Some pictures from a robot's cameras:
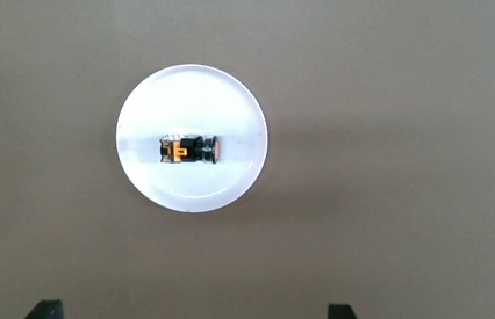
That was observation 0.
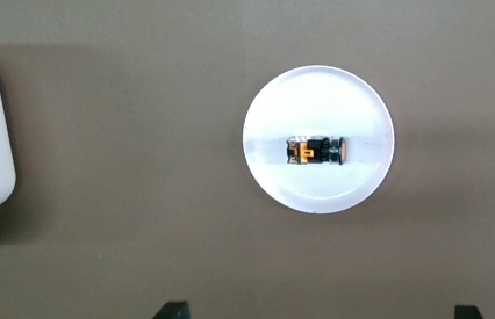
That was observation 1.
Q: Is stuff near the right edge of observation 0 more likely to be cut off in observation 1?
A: yes
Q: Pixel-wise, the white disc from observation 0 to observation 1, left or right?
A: right
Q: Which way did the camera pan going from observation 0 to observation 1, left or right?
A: left
